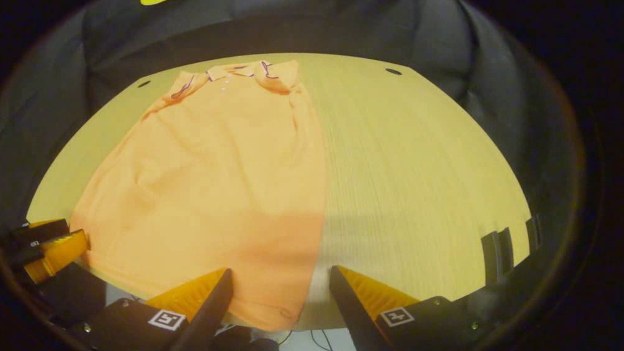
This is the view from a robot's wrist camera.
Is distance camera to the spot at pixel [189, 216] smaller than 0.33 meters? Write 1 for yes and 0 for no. 1
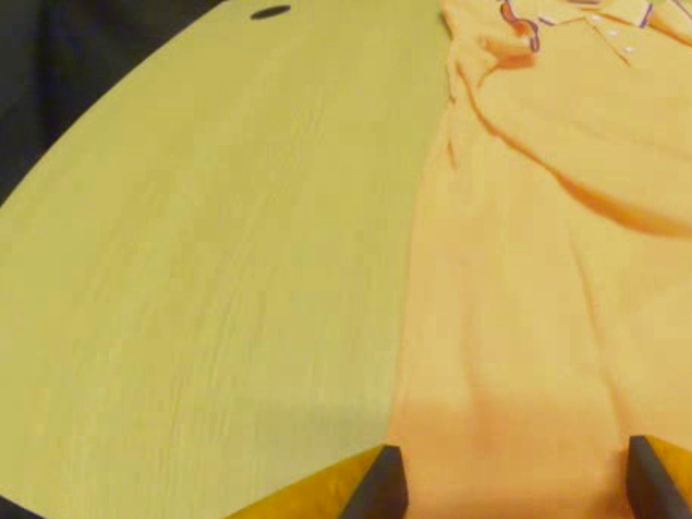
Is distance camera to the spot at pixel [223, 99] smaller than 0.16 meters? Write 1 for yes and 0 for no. 0
